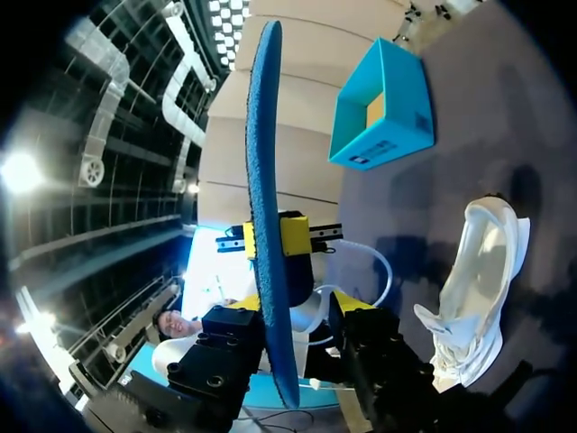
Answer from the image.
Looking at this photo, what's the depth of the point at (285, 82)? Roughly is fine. 168 centimetres
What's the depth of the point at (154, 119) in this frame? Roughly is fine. 328 centimetres
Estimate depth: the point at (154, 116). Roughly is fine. 322 centimetres
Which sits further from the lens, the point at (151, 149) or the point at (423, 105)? The point at (151, 149)
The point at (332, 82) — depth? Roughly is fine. 177 centimetres
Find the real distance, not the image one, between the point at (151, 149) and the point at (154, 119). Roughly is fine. 81 centimetres
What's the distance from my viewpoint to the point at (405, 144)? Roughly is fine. 36 centimetres
